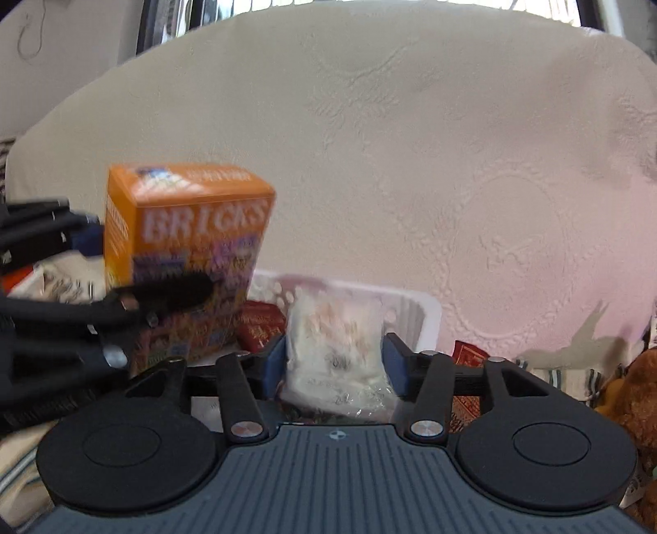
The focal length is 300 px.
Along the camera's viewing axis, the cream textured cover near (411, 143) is 30.0 cm out.
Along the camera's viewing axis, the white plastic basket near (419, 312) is 19.3 cm out.
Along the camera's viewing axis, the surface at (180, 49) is 39.5 cm out.
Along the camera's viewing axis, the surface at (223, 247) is 14.4 cm out.
